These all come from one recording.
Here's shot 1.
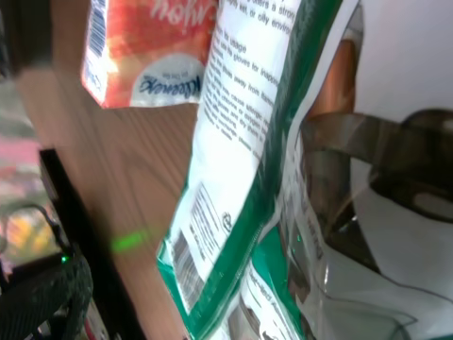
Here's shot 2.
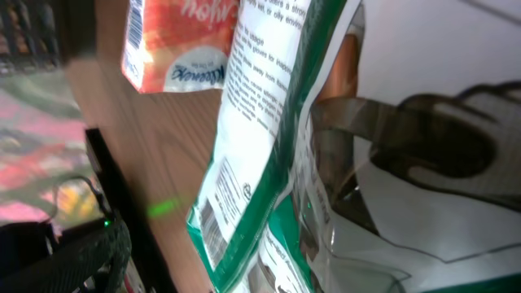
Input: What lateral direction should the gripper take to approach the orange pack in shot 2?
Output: Left.
